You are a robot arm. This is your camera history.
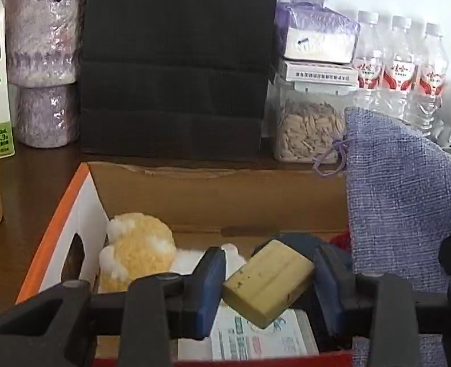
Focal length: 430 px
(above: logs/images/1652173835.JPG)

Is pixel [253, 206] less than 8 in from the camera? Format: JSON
{"result": false}
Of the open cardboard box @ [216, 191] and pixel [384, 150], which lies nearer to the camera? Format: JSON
{"result": "pixel [384, 150]"}
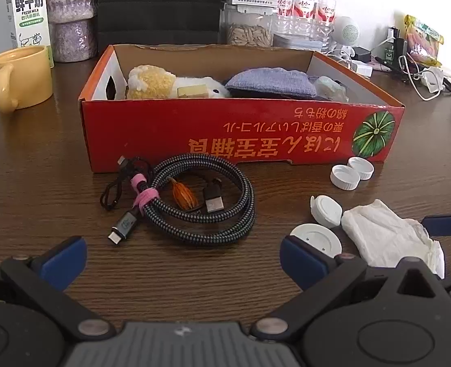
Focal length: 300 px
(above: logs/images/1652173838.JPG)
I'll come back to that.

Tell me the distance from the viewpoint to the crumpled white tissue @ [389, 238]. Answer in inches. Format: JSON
{"result_in": 8.5}
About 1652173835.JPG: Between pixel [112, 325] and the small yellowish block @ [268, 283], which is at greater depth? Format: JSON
{"result": "small yellowish block @ [268, 283]"}
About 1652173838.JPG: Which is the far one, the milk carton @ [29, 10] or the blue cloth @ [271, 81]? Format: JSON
{"result": "milk carton"}
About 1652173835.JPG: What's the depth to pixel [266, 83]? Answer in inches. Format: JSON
{"result_in": 21.9}
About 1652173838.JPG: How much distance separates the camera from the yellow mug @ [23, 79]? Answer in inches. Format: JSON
{"result_in": 13.2}
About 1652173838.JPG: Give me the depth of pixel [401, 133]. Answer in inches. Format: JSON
{"result_in": 16.3}
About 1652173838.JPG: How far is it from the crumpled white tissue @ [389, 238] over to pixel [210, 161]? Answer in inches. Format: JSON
{"result_in": 6.5}
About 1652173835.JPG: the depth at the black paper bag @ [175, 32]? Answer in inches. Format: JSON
{"result_in": 20.9}
